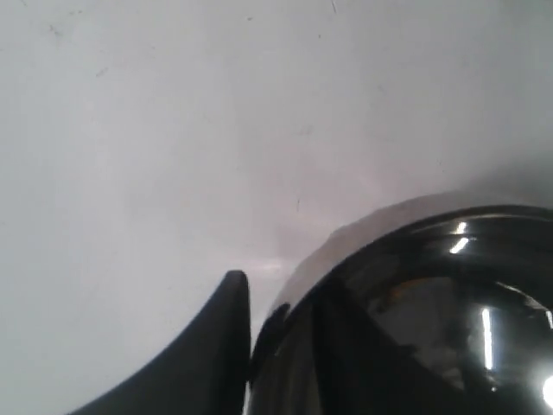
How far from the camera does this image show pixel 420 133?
15.5 cm

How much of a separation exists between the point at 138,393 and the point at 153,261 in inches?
3.86

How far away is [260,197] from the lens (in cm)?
15.7

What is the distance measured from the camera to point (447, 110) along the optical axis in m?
0.154

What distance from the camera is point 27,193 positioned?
0.499 feet

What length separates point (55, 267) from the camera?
0.157m

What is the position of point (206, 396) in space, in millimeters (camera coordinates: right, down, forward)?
(-12, 35, 72)

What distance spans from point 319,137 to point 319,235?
3.7 centimetres

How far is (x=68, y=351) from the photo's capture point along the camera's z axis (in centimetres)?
16.3

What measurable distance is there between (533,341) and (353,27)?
124 mm

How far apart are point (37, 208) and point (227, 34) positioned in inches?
3.59

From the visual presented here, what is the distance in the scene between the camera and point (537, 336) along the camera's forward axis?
14.7cm

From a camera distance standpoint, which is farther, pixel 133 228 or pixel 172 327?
pixel 133 228

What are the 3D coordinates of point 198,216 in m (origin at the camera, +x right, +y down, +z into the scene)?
(-0.028, 0.010, 0.157)

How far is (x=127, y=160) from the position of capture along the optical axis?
0.498 feet

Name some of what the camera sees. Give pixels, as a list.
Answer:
- steel mug (432,311)

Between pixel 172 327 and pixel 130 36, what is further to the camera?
pixel 130 36
